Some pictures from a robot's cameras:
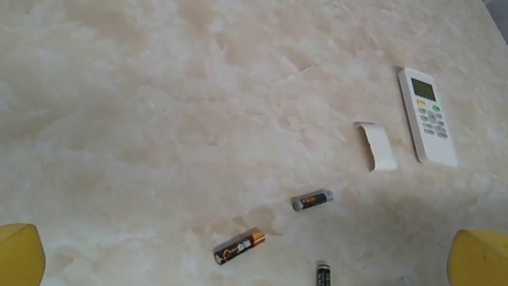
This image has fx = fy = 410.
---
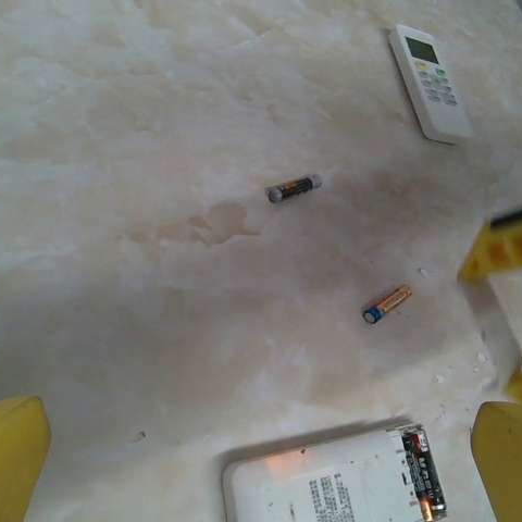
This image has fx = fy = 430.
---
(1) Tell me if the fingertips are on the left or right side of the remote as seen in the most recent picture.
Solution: left
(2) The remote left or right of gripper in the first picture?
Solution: right
